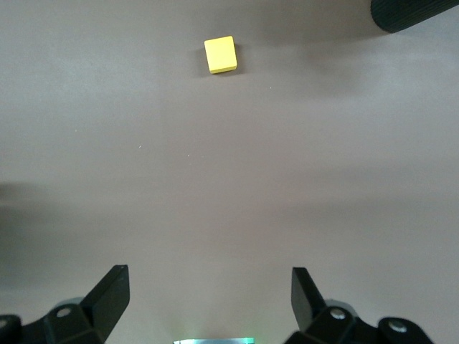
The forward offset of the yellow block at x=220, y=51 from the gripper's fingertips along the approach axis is 34.2 cm.
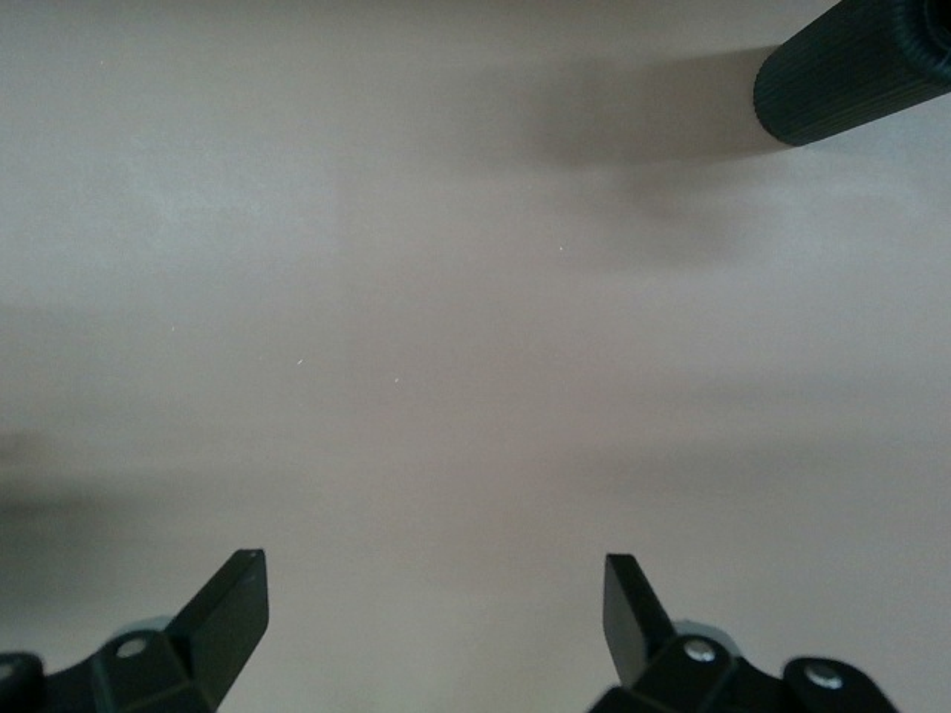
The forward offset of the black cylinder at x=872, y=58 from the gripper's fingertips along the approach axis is 25.1 cm.
